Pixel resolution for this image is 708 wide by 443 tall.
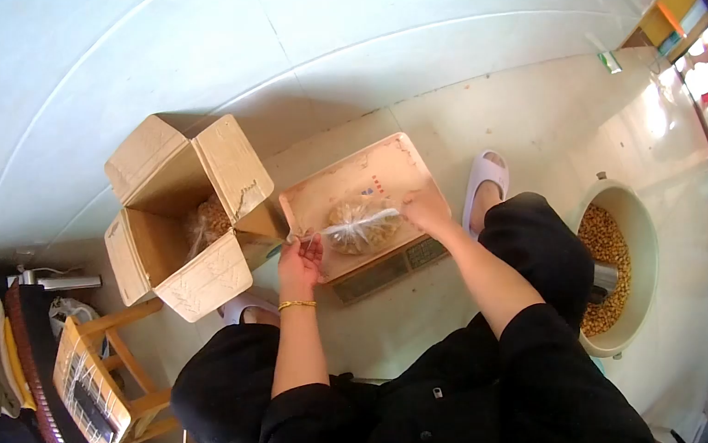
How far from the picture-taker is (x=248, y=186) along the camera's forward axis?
428 mm

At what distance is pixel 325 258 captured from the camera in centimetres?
58.8

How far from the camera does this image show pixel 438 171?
29.12 inches

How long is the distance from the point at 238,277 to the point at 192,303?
0.110 m

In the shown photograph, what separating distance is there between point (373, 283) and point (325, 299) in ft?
0.399

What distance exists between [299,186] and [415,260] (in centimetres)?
32.7

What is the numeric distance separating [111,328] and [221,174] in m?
0.556

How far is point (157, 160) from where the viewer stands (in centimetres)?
44.5

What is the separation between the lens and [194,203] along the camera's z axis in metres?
0.612

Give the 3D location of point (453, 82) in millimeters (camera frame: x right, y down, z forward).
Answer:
(313, -428, 771)

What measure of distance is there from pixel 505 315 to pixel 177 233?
2.215ft

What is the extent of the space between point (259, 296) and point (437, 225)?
1.513ft

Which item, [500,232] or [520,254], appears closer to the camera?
[520,254]

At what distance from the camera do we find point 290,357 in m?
0.375

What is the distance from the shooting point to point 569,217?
0.414 m

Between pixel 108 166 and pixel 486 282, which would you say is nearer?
pixel 486 282

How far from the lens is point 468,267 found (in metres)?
0.384

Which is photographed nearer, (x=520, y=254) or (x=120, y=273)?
(x=520, y=254)

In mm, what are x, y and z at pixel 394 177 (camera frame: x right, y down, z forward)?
(91, -97, 627)

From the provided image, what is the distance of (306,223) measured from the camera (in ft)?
2.058

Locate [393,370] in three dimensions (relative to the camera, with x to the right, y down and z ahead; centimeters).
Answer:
(11.3, 40.3, 70.0)
